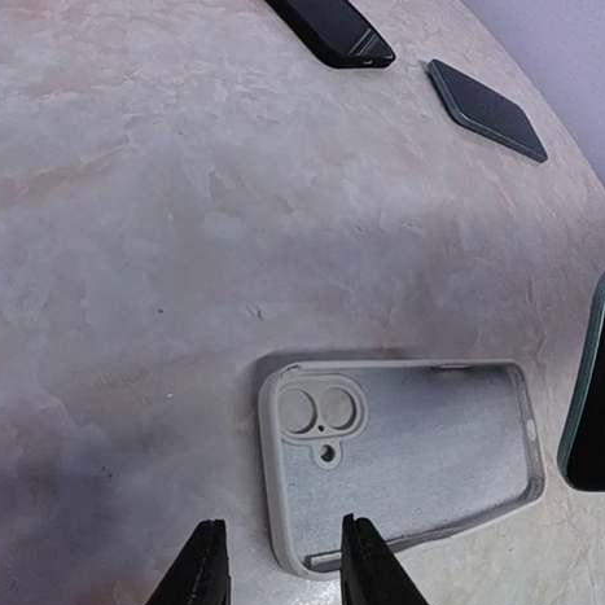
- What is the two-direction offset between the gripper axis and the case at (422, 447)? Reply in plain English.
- The gripper should go 6.0 cm to the right and 4.3 cm down.
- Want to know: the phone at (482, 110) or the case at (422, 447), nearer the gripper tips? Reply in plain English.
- Pretty sure it's the case.
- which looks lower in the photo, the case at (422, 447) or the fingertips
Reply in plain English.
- In the photo, the fingertips appear lower than the case at (422, 447).
